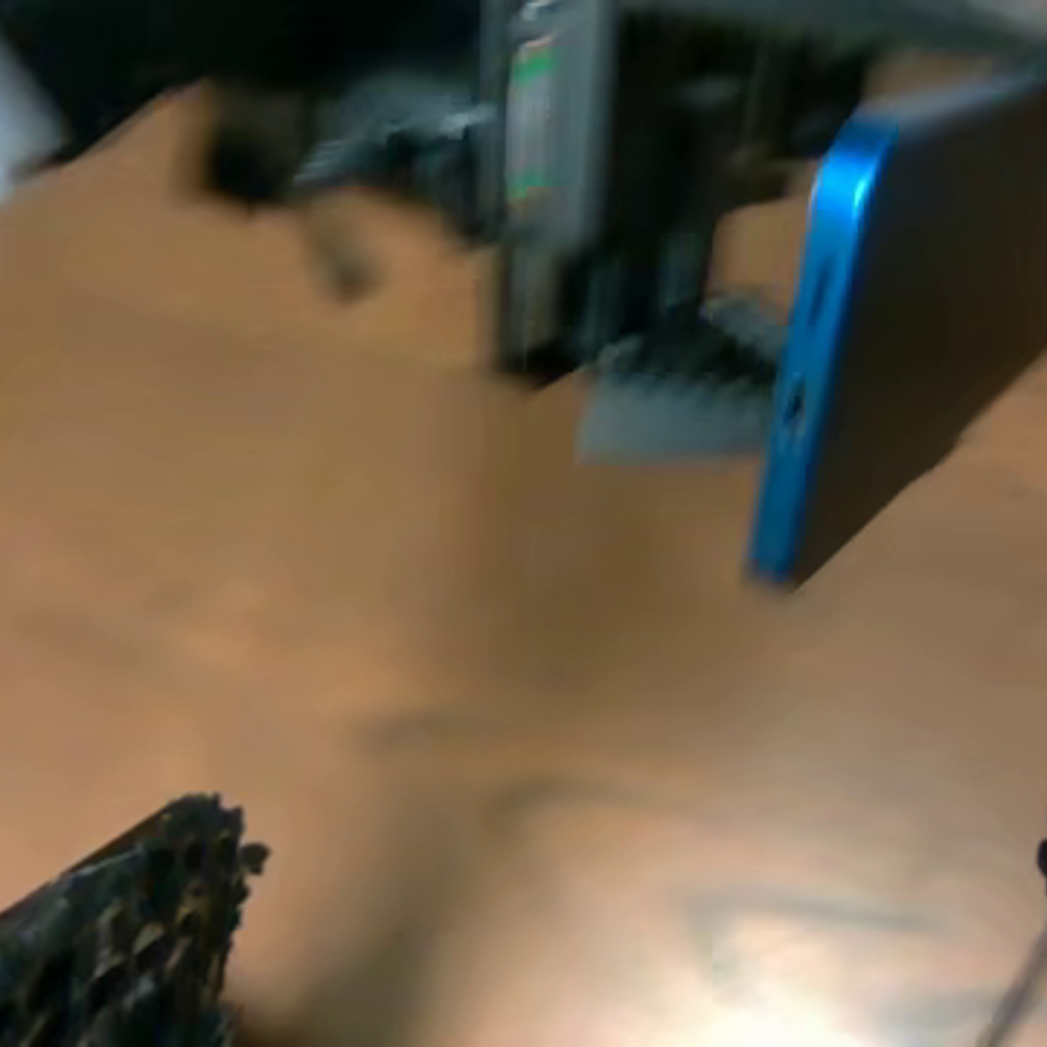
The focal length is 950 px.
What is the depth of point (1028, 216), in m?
0.173
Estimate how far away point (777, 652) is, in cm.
43.6
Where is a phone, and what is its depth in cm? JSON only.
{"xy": [972, 173], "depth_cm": 13.9}
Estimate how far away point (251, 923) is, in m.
0.517
